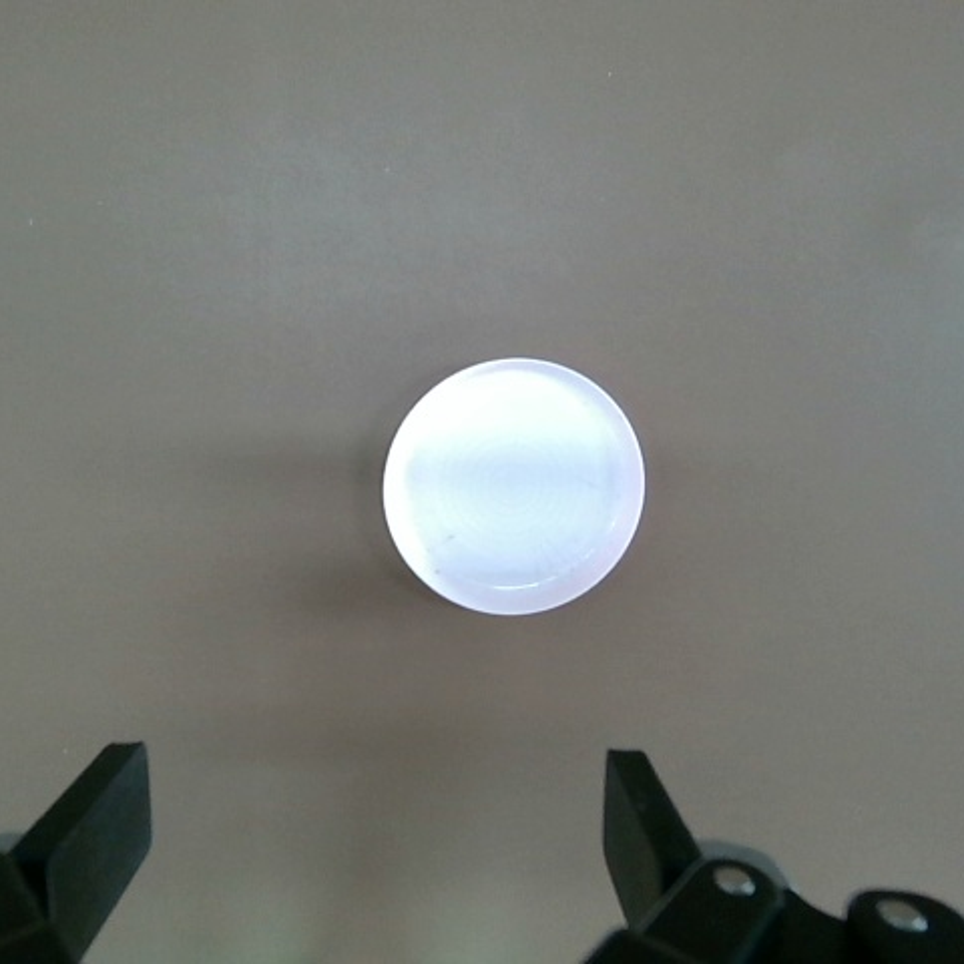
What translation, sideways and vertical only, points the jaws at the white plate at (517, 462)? right: 73 millimeters and up: 30 millimeters
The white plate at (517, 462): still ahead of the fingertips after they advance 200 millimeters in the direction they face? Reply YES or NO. YES
